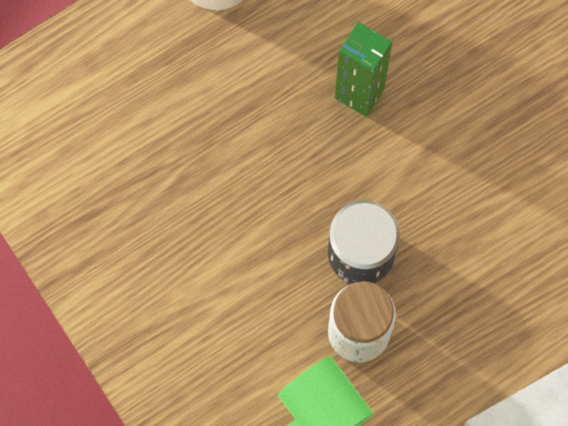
Tell me the distance between the box near column 362, row 69 and the jar near column 361, row 321. Give it in m. Digits only. 0.26
Need depth of the jar near column 361, row 321 from the camera. Give it in m. Digits only. 2.23
i need the depth for the can near column 363, row 242
Give it in m. Digits only. 2.28
How far back from the lens is the box near column 362, row 69 (m)? Digits only. 2.25
How far apart are the can near column 363, row 242 and the surface at column 5, row 134 in real space, point to point (m)? Digits only. 0.43
How far into the scene is the surface at column 555, row 402, counting from the camera (m)? Digits only. 2.33
